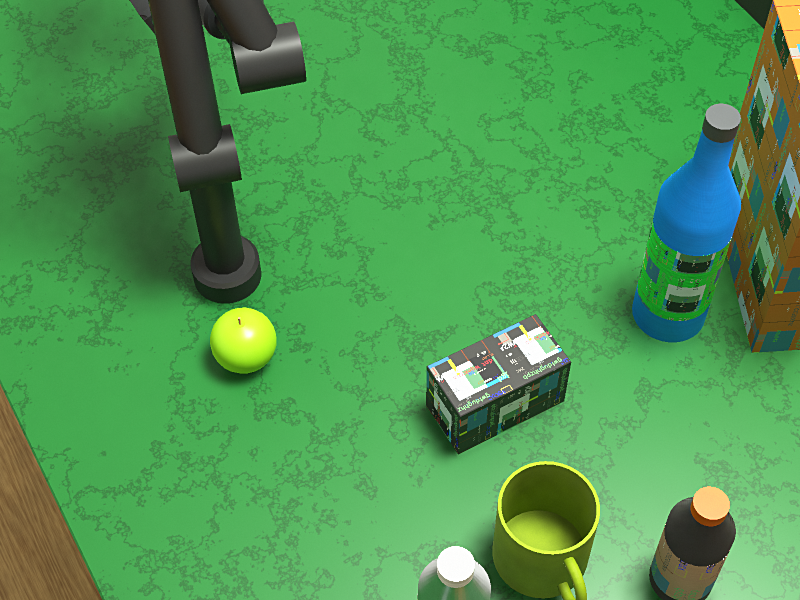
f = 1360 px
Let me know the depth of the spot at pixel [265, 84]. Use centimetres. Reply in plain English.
The distance between the lens and the spot at pixel [265, 84] is 121 cm.
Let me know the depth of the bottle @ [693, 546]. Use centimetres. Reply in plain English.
The distance between the lens and the bottle @ [693, 546] is 115 cm.
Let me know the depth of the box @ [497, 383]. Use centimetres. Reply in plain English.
The distance between the lens and the box @ [497, 383] is 128 cm.
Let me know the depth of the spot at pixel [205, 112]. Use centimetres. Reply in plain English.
The distance between the lens and the spot at pixel [205, 112] is 124 cm.
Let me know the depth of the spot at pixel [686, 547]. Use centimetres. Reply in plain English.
The distance between the lens and the spot at pixel [686, 547] is 115 cm.
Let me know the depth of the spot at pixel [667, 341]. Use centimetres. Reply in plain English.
The distance between the lens and the spot at pixel [667, 341] is 140 cm.
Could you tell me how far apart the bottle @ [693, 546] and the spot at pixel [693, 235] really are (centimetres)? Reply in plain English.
The distance from the bottle @ [693, 546] to the spot at pixel [693, 235] is 29 cm.
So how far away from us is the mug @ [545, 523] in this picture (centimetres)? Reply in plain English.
From the viewpoint of this photo, the mug @ [545, 523] is 128 cm away.
